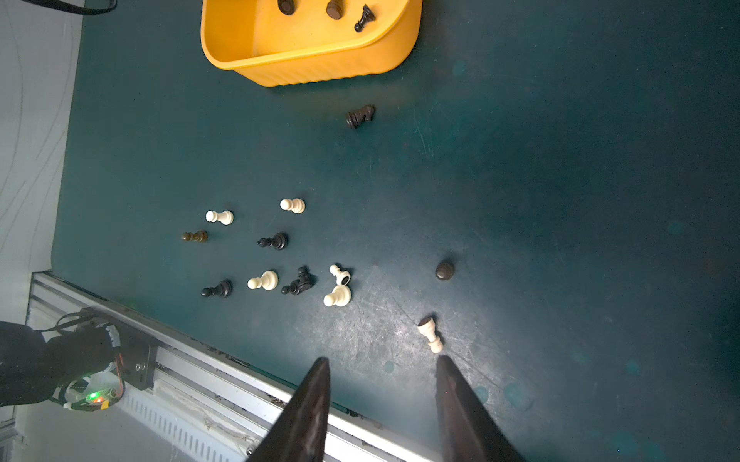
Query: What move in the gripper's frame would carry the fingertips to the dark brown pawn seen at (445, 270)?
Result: 6.2 cm to the right, 4.8 cm down, 13.0 cm forward.
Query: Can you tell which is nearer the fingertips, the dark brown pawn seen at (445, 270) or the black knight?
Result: The dark brown pawn.
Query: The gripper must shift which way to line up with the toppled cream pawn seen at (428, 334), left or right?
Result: Right.
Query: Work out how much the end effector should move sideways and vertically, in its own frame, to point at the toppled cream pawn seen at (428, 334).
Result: 4.9 cm to the right, 10.3 cm down.
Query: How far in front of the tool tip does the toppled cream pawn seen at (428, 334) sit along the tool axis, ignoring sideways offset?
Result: About 11.2 cm.
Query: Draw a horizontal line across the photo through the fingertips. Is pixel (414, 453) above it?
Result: No.
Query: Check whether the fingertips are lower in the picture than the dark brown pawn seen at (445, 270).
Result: Yes.
